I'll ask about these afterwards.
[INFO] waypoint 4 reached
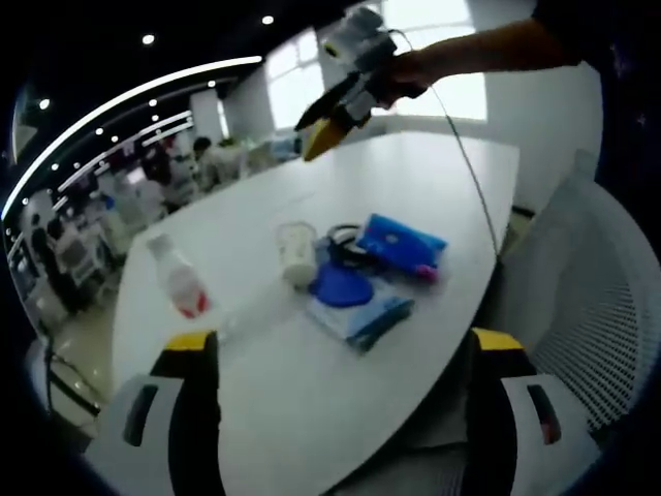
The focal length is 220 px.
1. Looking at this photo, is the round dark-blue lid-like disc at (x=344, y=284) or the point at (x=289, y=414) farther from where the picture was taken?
round dark-blue lid-like disc at (x=344, y=284)
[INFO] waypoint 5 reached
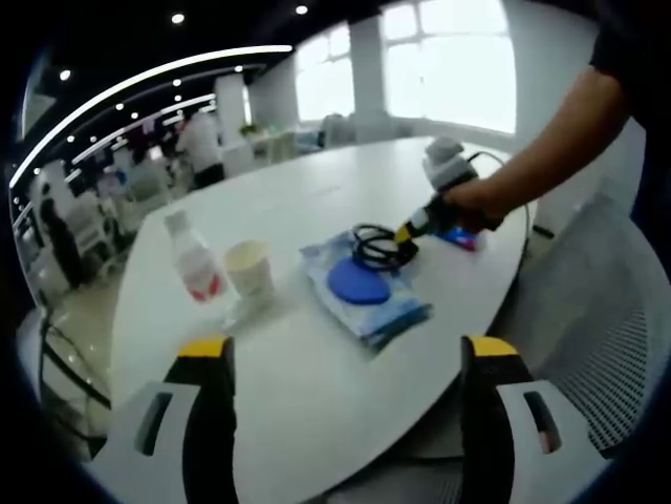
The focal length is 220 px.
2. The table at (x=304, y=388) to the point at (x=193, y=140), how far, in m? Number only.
2.66
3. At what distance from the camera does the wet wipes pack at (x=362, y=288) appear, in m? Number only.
0.31
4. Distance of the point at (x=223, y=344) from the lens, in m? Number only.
0.09
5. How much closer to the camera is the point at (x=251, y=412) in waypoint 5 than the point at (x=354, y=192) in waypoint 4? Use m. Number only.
0.50
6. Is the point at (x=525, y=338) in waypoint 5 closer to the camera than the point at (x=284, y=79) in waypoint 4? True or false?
true
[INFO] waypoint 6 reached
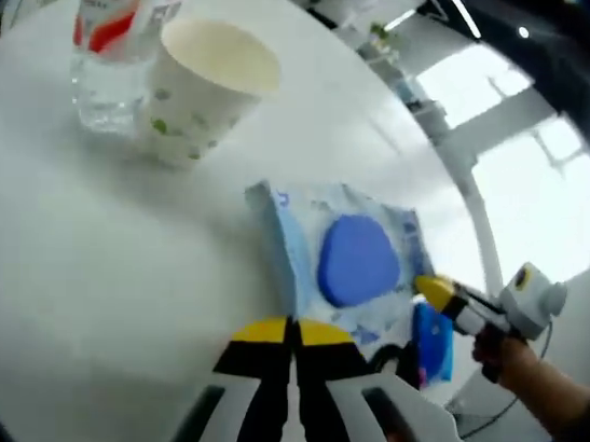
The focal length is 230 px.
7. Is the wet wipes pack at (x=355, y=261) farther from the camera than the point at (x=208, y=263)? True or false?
true
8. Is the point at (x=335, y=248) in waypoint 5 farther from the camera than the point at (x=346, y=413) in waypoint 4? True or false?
true
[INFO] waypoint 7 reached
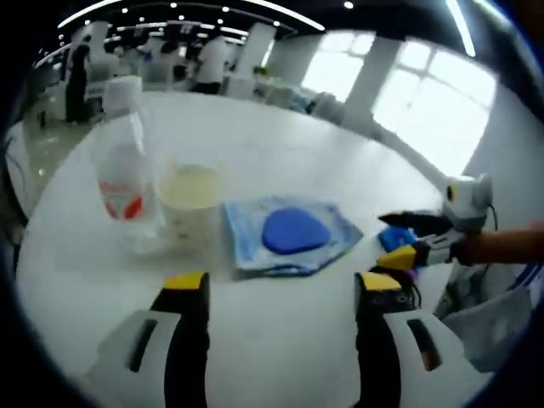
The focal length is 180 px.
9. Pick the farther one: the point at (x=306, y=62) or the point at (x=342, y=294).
point at (x=306, y=62)
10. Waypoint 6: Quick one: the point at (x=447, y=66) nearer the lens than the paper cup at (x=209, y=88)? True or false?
false
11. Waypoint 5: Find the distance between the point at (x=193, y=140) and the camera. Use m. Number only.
1.83
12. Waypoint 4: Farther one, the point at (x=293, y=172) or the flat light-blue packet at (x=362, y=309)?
point at (x=293, y=172)
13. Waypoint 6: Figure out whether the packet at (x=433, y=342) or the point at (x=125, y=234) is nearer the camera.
point at (x=125, y=234)
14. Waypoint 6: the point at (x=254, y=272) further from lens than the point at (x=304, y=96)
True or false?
false
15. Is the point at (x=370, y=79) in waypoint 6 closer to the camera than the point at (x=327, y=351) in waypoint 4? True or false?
false
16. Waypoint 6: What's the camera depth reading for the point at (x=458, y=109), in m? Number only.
2.52
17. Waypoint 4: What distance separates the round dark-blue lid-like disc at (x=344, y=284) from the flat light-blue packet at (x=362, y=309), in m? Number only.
0.05
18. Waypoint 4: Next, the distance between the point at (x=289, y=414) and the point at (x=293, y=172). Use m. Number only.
1.01
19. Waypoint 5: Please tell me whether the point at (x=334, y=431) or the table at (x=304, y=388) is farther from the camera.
table at (x=304, y=388)
